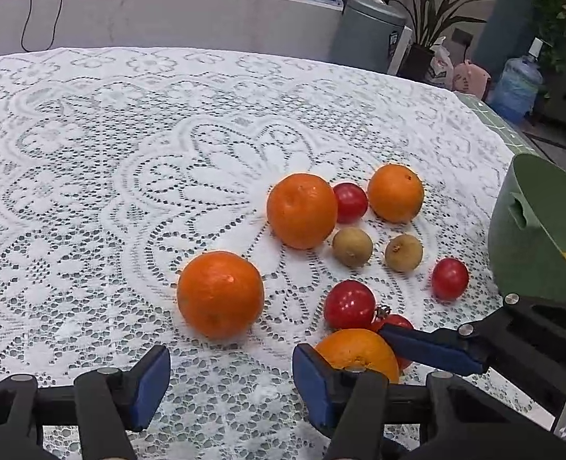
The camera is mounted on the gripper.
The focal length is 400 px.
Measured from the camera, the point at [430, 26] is 173.9 centimeters away.
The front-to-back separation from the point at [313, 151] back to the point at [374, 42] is 105.1 centimeters.
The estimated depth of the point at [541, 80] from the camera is 197.2 centimeters.
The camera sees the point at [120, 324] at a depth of 19.2 centimeters.
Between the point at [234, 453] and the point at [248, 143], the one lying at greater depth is the point at [248, 143].
